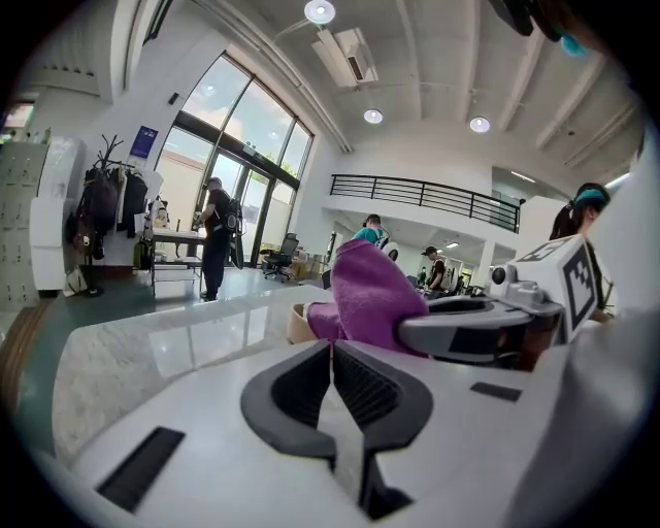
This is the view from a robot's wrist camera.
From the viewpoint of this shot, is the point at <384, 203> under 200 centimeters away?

No.

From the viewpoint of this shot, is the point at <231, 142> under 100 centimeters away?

No.

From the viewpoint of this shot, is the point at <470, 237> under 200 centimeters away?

No.

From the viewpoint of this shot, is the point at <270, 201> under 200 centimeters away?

No.

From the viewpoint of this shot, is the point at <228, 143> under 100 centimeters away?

No.

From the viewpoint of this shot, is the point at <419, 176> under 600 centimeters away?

Yes.

